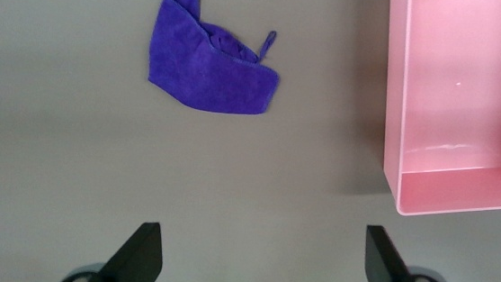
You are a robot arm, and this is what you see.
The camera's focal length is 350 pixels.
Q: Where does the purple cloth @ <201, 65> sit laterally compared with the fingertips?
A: left by 4.4 inches
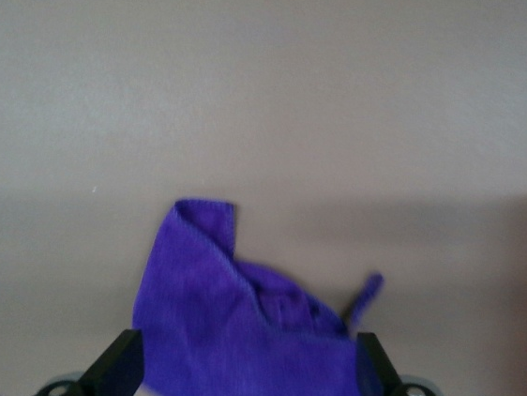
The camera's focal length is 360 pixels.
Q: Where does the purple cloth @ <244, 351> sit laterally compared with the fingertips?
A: left by 0.4 inches
